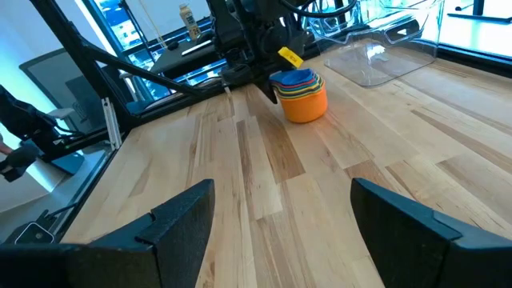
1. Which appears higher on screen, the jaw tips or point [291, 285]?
The jaw tips
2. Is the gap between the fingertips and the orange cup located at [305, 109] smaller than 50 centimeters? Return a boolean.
True
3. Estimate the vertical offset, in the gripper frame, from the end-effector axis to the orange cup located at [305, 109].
Down 4.1 centimeters
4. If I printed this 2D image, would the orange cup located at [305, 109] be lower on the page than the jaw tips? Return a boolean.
False
